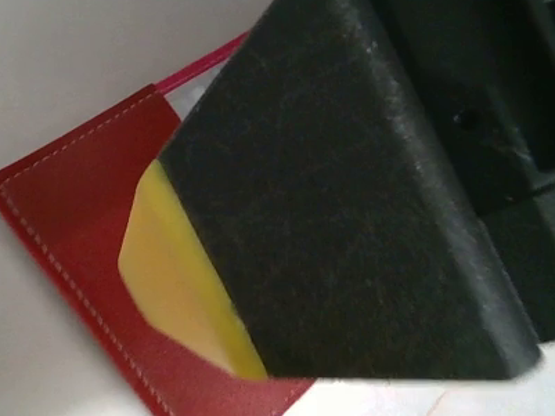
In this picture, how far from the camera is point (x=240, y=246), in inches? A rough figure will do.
Roughly 3 in
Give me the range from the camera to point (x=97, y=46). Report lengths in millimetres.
Roughly 161 mm
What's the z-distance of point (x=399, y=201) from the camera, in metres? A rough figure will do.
Roughly 0.07 m
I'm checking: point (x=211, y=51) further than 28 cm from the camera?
No
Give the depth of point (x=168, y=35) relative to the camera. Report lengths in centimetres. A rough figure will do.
Roughly 17 cm
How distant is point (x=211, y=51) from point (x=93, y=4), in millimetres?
Roughly 38 mm
